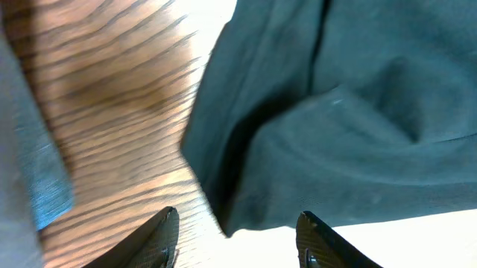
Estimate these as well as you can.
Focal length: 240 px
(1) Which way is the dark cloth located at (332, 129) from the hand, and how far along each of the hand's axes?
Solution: Head 5.9 cm to the right, 0.8 cm up and 6.8 cm forward.
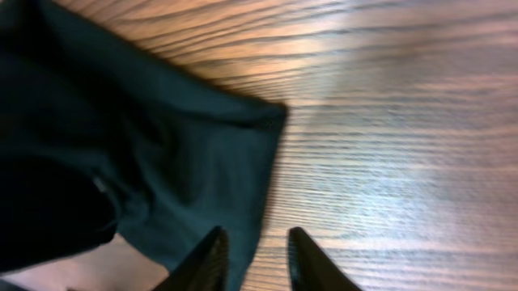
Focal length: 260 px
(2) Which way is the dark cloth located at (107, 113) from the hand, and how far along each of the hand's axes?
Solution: Head 12.1 cm to the left, 0.6 cm up and 12.9 cm forward.
